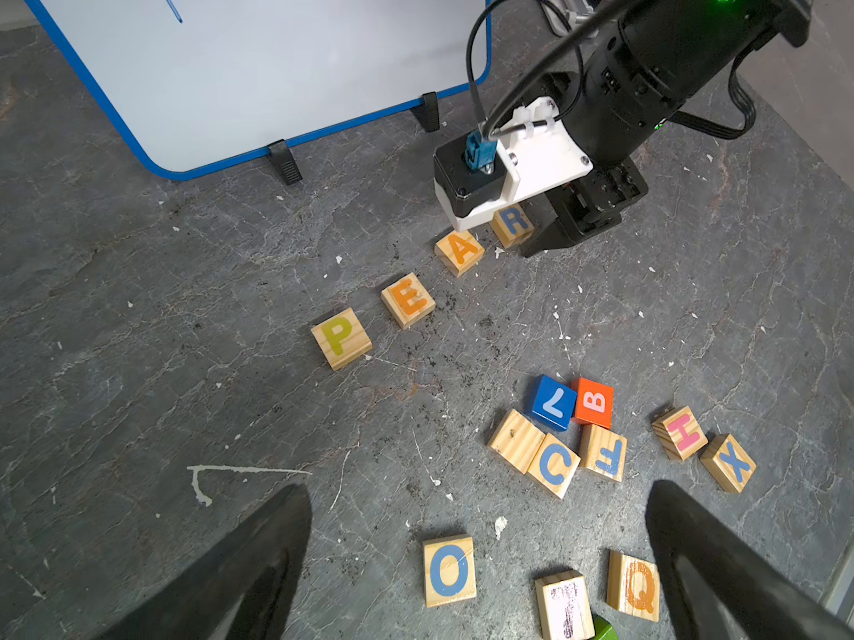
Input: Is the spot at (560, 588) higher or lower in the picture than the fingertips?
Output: Lower
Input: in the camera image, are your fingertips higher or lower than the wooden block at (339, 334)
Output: Lower
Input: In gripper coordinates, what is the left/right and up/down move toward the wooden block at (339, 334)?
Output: Left: 9.6 cm and down: 4.0 cm
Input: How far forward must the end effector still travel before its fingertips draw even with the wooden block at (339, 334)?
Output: 14.9 cm
